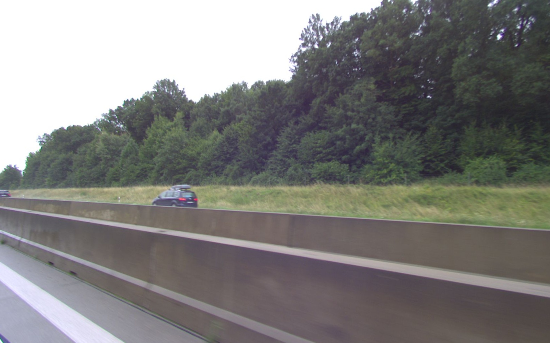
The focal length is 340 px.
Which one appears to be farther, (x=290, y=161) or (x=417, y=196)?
(x=290, y=161)

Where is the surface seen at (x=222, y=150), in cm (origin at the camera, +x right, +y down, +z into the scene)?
(-936, -364, 5963)

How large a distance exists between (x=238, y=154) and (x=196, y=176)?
896 centimetres

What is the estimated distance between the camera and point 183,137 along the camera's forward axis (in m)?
68.7

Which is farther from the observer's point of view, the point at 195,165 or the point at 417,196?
the point at 195,165

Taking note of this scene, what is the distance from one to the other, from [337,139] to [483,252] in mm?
44239

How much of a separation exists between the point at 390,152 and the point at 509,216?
19410mm

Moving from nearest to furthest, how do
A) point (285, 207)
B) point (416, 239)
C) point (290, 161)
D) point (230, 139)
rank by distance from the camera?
point (416, 239) → point (285, 207) → point (290, 161) → point (230, 139)

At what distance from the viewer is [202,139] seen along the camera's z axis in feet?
232

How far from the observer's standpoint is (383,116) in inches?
1694

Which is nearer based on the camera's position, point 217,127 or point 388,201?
point 388,201

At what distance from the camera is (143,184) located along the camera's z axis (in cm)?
7433

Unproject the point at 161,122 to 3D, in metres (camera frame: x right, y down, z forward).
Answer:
(-26.94, -11.23, 79.99)

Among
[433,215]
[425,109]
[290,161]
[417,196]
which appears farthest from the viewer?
[290,161]

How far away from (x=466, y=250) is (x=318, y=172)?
130 feet

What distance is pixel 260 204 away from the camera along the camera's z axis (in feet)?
114

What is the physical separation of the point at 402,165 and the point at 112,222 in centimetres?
3419

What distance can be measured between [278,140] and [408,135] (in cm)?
2233

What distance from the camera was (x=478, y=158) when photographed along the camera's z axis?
3646 centimetres

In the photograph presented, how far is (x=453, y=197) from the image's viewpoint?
24433 mm

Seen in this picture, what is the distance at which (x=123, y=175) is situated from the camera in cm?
7786

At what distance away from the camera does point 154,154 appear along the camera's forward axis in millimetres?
76542

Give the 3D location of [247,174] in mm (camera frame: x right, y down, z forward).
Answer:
(-4592, 501, 55310)
